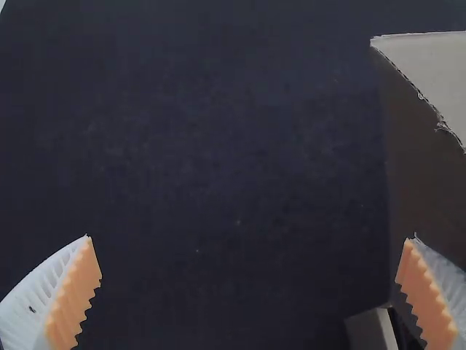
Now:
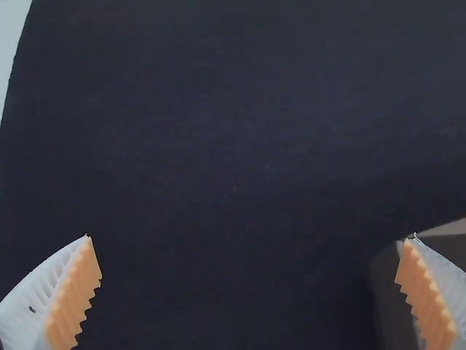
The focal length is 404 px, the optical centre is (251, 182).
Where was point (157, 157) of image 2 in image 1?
[116, 207]
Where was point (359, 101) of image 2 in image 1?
[349, 143]
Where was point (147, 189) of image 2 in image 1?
[104, 245]
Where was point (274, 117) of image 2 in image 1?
[249, 162]
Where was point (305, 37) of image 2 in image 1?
[289, 64]
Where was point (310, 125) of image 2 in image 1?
[291, 173]
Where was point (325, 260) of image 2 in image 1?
[304, 333]
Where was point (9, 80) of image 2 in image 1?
out of view
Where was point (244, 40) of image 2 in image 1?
[218, 67]
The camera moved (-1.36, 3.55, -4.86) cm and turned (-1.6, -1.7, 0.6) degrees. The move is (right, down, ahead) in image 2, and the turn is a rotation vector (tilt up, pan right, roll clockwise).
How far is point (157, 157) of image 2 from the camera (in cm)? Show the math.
In image 1: (116, 207)
Lens distortion: too large to triangulate
Depth ≈ 35.7 cm
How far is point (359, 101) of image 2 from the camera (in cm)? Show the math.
In image 1: (349, 143)
Lens distortion: too large to triangulate
Depth ≈ 37.1 cm
